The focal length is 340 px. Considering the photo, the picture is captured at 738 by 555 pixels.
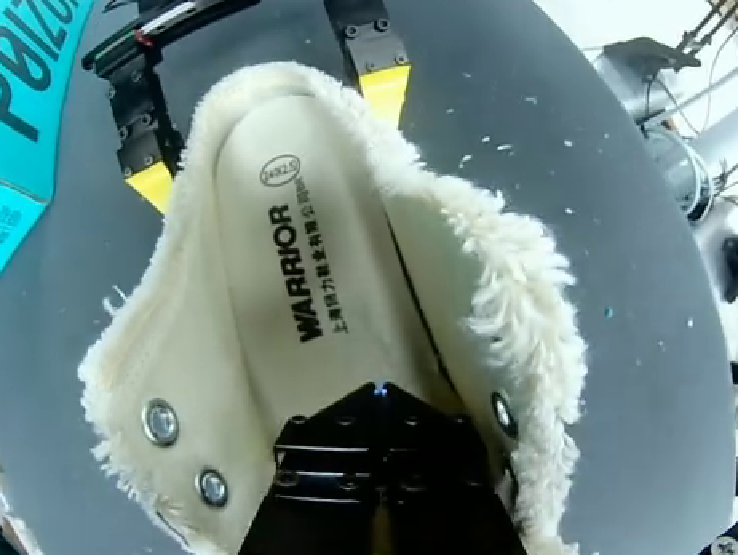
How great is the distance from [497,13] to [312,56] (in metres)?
0.13

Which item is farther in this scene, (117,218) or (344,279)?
(117,218)

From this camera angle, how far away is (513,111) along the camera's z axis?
15.0cm

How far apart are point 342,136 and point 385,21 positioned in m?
0.05

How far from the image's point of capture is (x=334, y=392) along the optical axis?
0.12 meters

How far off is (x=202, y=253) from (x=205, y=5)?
10.7cm

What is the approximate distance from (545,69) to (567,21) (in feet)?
4.15

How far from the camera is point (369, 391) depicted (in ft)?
0.34

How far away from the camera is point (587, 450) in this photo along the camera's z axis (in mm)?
127

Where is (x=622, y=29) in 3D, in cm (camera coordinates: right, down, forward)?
(104.4, -102.0, 80.4)

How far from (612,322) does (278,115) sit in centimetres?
18.0

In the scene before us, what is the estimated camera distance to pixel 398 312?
11.8cm

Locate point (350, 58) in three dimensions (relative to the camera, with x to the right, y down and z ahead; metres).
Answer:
(-0.007, -0.080, 0.105)

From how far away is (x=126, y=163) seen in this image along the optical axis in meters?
0.10

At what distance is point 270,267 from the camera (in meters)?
0.12

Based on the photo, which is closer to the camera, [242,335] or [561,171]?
[242,335]

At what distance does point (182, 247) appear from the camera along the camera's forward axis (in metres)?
0.09

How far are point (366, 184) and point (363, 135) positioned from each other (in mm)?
22

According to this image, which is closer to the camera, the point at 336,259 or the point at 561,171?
the point at 336,259

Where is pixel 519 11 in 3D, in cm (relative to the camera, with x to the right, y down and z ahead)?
(10.2, -18.2, 16.1)

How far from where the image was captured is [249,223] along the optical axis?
12.5 centimetres
